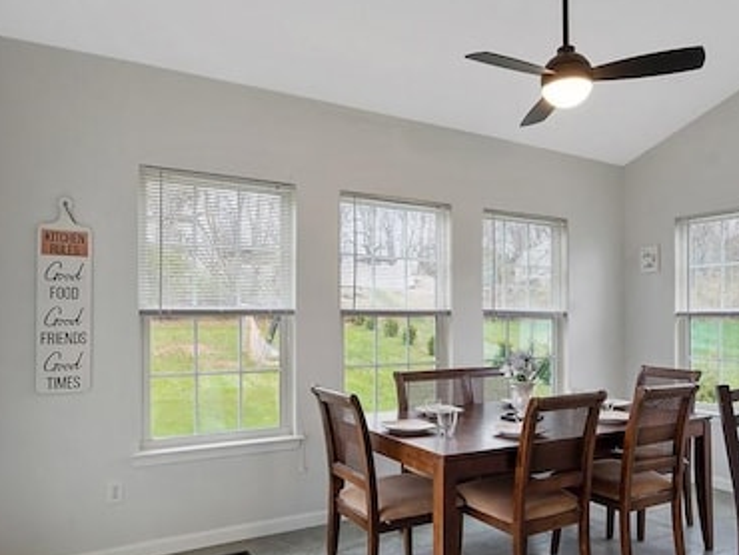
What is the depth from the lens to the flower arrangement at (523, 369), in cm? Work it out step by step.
Edge pixels: (500, 363), (545, 363)
Real size across the line of sight ≈ 24.1 cm
Size in pixels = 545 - 500 = 45 px
Focal length ≈ 630 px
Depth = focal length * real size / size in pixels = 630 * 24.1 / 45 = 337.4 cm
